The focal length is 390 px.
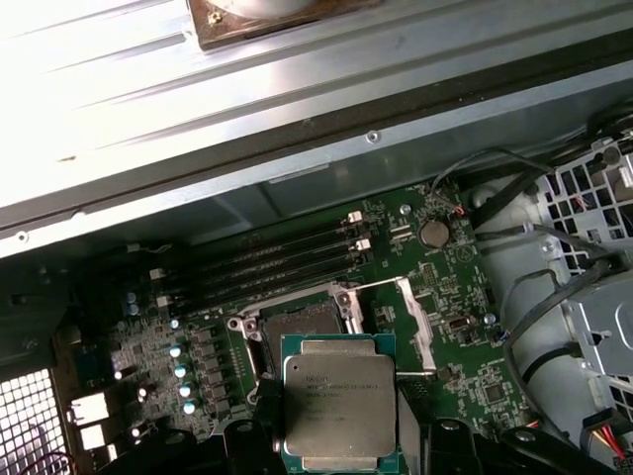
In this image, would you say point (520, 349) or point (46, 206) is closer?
point (46, 206)

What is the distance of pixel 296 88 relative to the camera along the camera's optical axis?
318mm

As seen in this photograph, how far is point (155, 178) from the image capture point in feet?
0.484

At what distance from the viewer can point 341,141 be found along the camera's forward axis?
0.480 feet

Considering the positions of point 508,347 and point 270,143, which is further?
point 508,347

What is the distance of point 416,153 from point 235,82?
181 millimetres

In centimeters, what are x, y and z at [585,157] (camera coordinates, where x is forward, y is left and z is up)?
(24.5, -17.0, 5.4)

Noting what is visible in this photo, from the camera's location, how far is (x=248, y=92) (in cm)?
31.9

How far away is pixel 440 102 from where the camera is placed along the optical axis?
0.482 feet

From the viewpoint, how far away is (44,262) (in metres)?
0.221

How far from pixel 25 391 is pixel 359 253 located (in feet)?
0.745

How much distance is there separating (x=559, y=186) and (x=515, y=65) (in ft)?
0.543

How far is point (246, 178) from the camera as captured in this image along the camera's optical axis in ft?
0.480

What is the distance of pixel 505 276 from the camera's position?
30.2 centimetres

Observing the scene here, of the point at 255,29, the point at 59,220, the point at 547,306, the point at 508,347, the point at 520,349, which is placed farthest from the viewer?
the point at 255,29

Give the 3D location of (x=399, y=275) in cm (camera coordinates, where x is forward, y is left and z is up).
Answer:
(29.0, -6.1, -2.4)

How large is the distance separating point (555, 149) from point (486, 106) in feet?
0.621

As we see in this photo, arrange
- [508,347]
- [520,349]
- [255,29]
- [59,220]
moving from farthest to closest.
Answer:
[255,29] > [520,349] > [508,347] > [59,220]

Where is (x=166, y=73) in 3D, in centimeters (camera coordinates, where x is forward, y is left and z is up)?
(32.2, 12.4, 14.0)

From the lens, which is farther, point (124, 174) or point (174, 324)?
point (174, 324)

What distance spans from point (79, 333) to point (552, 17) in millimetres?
436

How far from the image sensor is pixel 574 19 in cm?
31.5

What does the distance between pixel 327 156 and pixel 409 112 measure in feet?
0.116
